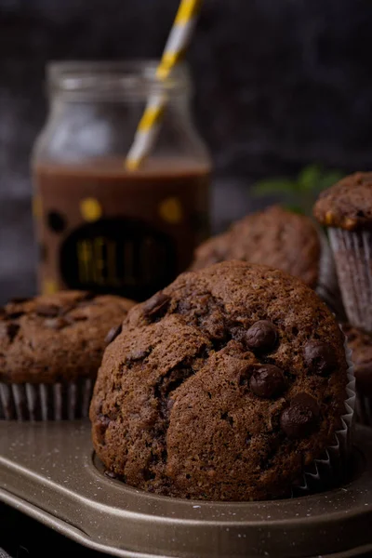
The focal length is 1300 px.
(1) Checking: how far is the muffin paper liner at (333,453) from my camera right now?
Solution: 14.1in
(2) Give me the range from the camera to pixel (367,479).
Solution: 14.3in
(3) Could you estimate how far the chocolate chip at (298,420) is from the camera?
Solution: 13.7in
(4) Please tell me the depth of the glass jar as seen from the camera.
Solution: 23.1in
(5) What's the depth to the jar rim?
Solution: 23.5in
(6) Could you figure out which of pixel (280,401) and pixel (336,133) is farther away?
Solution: pixel (336,133)
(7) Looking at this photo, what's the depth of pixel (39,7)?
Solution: 30.8in
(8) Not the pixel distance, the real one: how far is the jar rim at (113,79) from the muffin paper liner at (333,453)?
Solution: 11.3in
